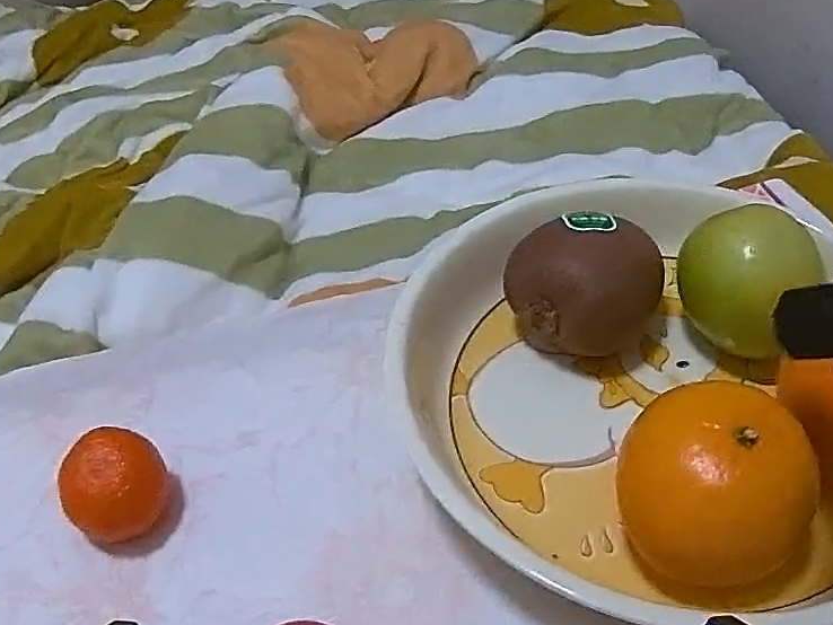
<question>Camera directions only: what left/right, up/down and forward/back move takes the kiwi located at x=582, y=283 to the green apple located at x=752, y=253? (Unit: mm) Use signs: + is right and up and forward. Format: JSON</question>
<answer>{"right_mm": 59, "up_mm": 11, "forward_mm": -7}</answer>
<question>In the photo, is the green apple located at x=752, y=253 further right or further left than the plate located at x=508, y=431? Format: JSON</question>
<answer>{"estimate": "right"}</answer>
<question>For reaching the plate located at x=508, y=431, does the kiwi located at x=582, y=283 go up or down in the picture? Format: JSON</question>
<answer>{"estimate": "down"}</answer>
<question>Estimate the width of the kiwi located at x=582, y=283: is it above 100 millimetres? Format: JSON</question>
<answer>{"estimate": false}</answer>
